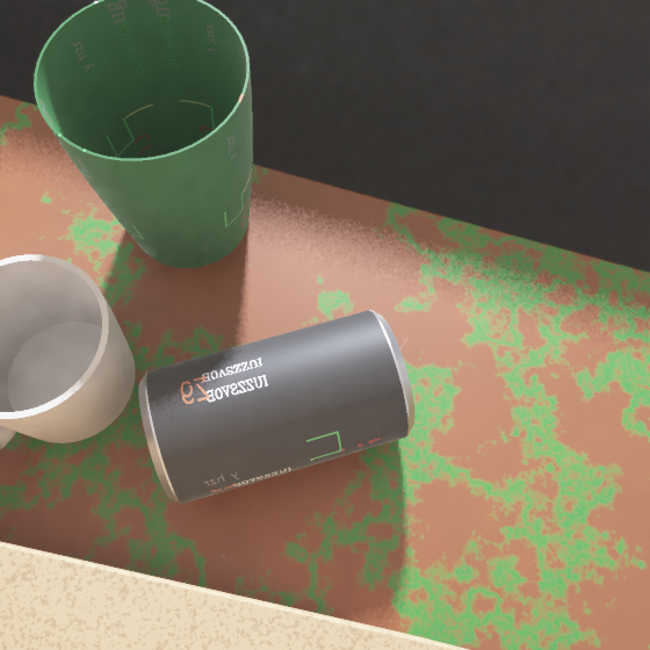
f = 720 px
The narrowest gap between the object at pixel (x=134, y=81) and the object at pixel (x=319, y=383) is 2.5 inches.
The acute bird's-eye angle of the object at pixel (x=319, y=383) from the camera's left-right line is 17°.
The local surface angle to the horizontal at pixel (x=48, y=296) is 86°.
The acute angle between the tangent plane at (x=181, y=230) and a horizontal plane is 84°.
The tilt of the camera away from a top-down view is 22°.
